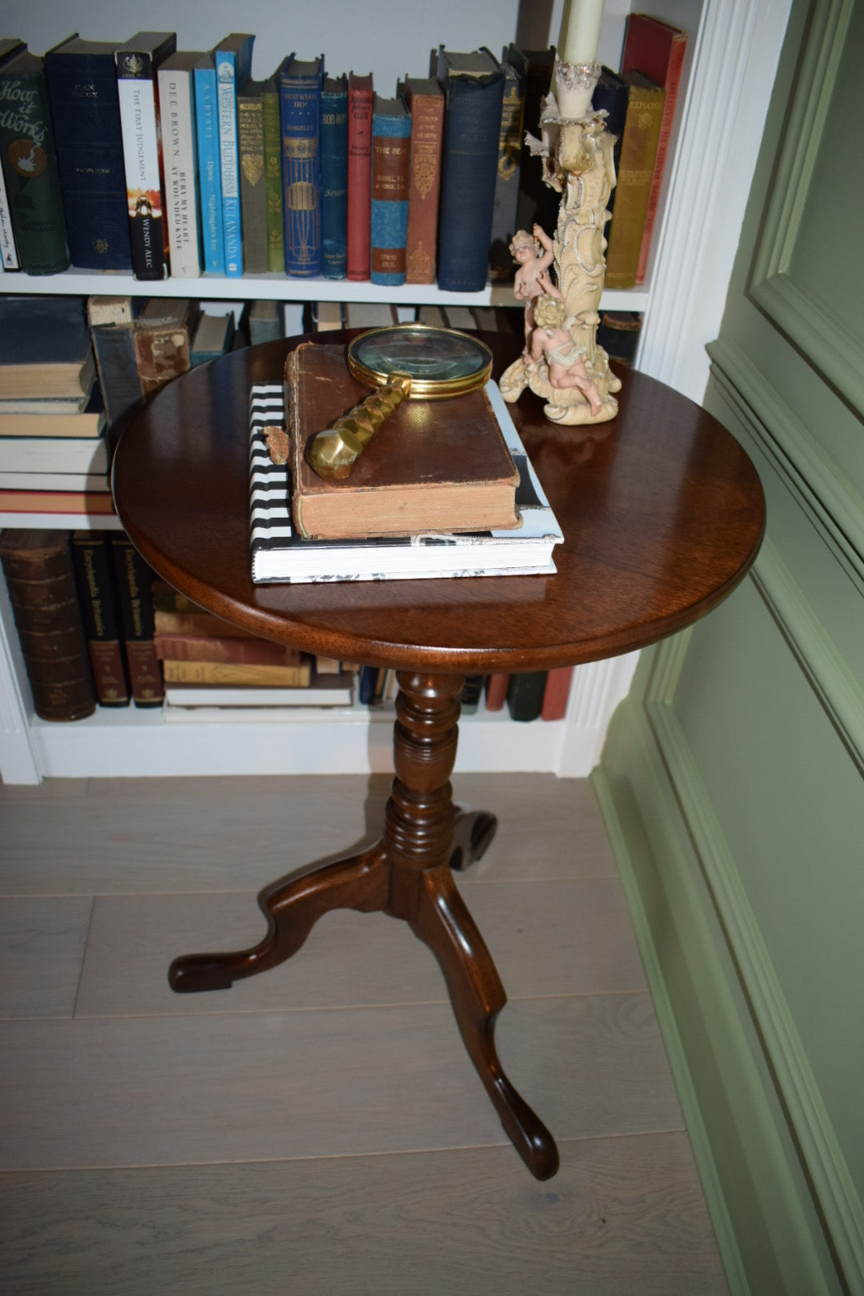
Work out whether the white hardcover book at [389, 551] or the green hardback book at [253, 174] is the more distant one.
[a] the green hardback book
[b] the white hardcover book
a
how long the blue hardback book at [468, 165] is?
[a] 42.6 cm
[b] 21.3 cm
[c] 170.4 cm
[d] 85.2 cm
b
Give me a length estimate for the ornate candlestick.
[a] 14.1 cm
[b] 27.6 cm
b
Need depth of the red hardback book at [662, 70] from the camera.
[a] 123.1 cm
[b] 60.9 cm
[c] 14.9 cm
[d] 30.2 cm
a
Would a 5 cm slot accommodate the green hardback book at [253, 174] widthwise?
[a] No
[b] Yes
b
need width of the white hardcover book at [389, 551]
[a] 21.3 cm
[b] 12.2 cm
a
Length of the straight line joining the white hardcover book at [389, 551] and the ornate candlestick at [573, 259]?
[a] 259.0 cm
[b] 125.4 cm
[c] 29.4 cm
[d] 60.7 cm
c
